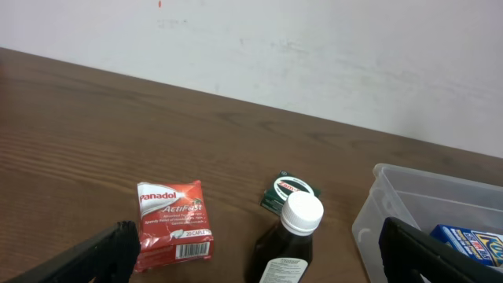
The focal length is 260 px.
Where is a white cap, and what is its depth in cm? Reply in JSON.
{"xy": [302, 207], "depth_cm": 19.5}
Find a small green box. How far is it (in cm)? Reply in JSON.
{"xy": [287, 184], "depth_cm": 34.8}
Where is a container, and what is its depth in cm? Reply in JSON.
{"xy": [428, 199], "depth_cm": 31.3}
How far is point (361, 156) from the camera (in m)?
0.518
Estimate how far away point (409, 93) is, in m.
0.594
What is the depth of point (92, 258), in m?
0.070
